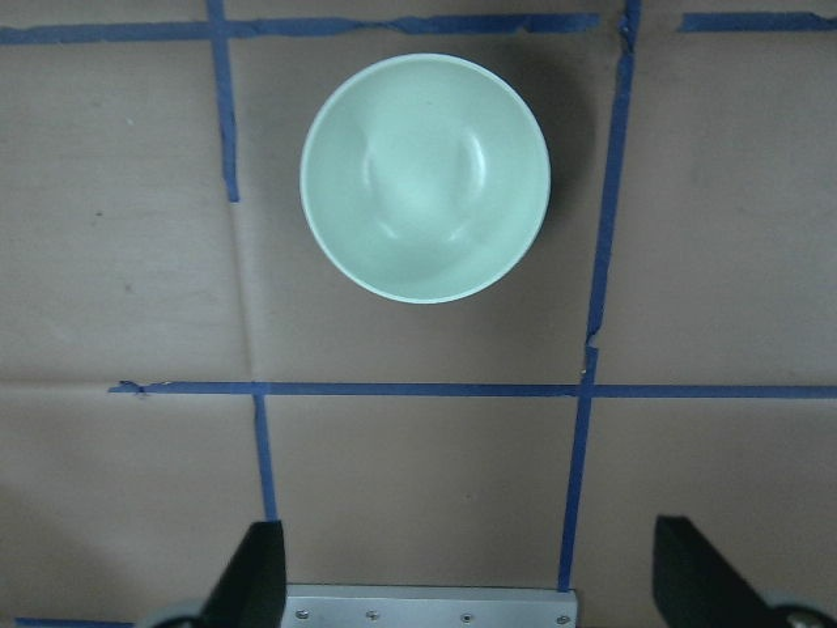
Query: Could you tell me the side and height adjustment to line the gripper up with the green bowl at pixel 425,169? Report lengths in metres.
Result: left by 0.010 m, up by 0.127 m
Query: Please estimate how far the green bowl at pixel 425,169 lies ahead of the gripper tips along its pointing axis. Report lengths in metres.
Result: 0.227 m
